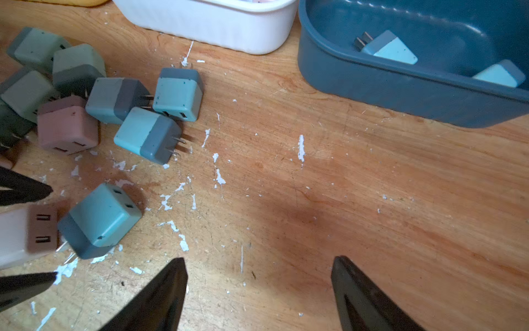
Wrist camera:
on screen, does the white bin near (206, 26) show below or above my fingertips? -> above
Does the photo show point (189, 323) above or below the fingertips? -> below
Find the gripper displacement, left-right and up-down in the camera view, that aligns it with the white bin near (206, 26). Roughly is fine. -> 60 mm left, then 121 mm up
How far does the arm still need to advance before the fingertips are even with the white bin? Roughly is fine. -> 183 mm
